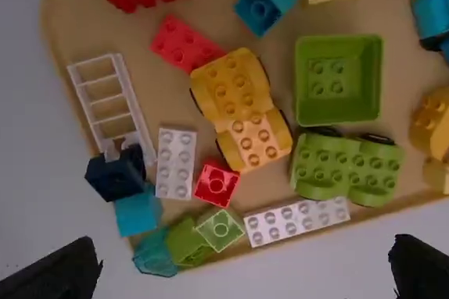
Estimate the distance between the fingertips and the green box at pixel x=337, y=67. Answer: 19.1cm
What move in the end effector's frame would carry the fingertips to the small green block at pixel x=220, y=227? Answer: 2.1cm left / 11.3cm down / 13.9cm forward
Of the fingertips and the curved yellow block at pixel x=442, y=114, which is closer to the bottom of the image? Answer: the fingertips
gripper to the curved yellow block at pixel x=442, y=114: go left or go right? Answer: right
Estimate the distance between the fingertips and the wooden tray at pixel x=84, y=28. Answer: 23.6cm
